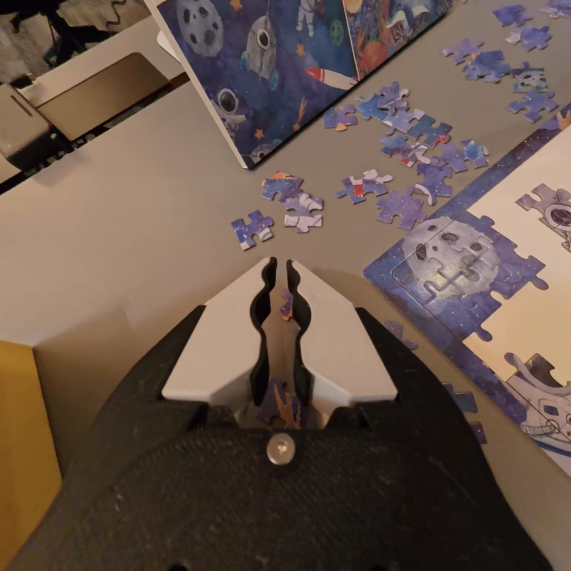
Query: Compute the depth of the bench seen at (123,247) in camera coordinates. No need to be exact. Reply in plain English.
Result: Approximately 21 cm.
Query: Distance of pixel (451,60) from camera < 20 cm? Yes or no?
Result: No.
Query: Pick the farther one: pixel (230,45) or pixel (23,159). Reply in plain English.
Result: The more distant is pixel (23,159).
